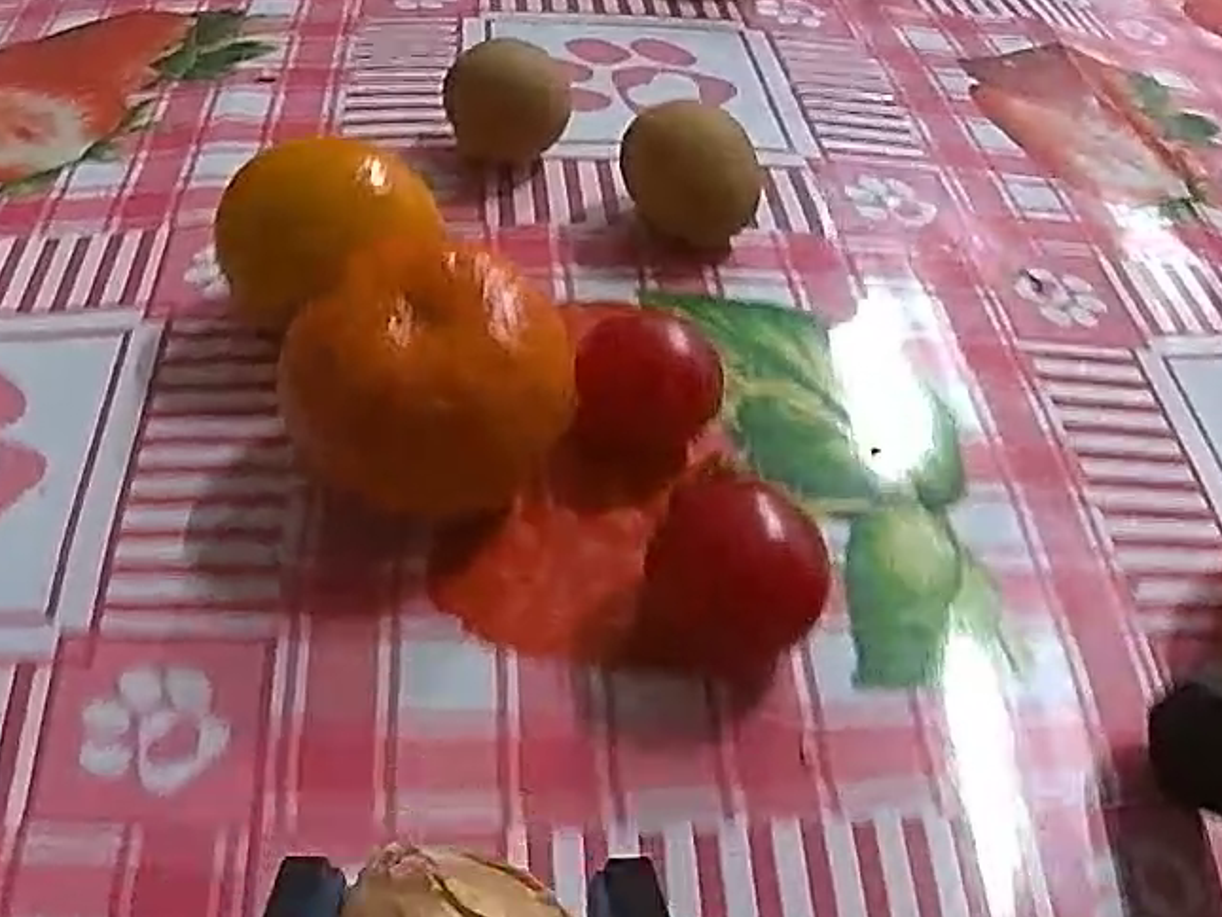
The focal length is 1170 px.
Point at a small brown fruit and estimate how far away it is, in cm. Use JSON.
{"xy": [694, 175], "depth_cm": 19.5}
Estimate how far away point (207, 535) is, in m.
0.16
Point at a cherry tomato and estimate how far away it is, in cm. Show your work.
Position in the image: (650, 381)
Endpoints: (628, 463), (665, 314)
Size in pixels = sqrt((665 - 628)**2 + (463 - 314)**2) = 154 px
Physical size ~ 2.3 cm
Distance = focal length * physical size / size in pixels = 1170 * 2.3 / 154 = 17.5 cm
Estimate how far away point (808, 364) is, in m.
0.19
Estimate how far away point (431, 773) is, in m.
0.14
